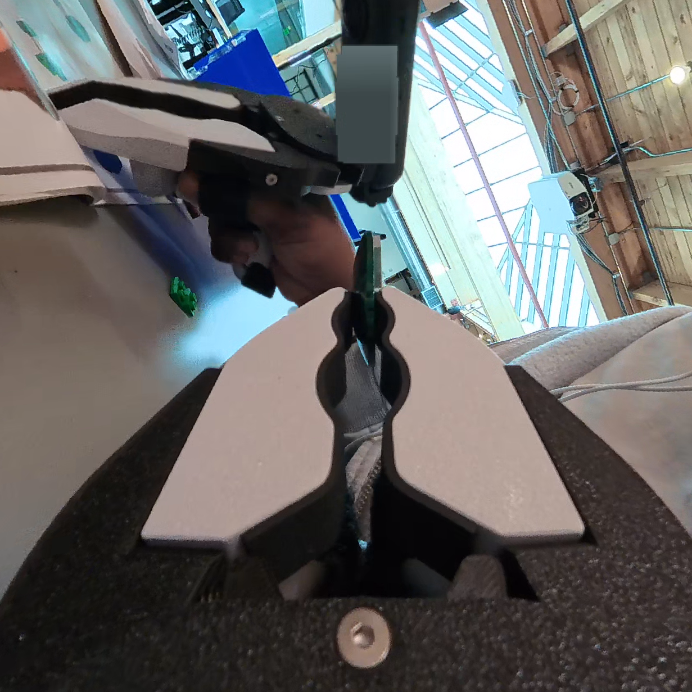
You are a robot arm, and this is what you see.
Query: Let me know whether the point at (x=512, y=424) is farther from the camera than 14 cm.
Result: No.
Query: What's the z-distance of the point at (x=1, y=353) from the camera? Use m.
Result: Measured from the camera, the point at (x=1, y=353) is 0.115 m away.
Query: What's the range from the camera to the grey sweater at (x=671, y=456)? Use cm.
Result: The grey sweater at (x=671, y=456) has a depth from the camera of 27.2 cm.
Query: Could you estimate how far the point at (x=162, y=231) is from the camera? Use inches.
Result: The point at (x=162, y=231) appears at a camera distance of 10.3 in.
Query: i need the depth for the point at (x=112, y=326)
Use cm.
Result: The camera sees the point at (x=112, y=326) at a depth of 16.7 cm.
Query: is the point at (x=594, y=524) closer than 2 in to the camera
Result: No.
